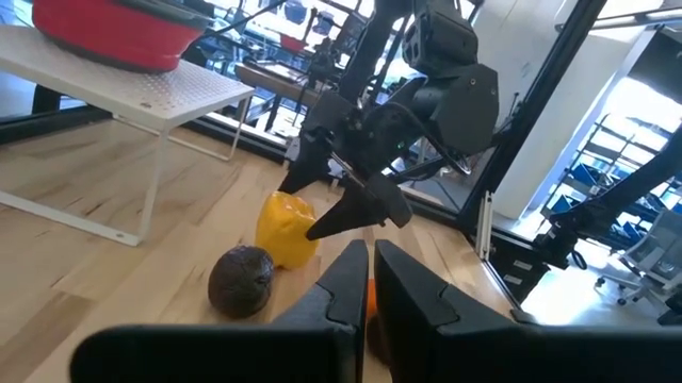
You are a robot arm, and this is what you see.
**Could you work out the full three-part move from my fingertips to the dark purple fruit at [240, 280], in centimeters? Just the number. Count right and up and forward as positive.**
[-9.6, -10.9, +14.8]

